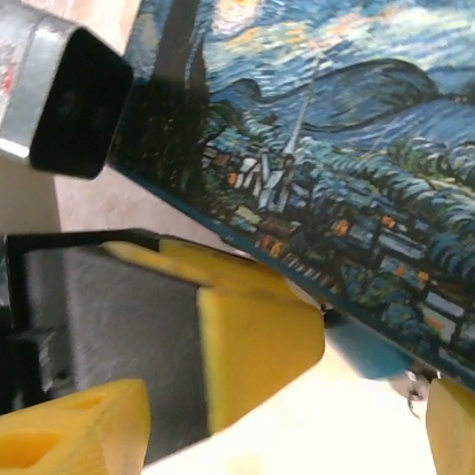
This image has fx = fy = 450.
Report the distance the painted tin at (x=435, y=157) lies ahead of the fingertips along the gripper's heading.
About 0.9 centimetres along the axis.

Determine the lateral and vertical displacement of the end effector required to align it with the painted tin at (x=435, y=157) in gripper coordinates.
Move 2.6 centimetres right and 4.9 centimetres up.

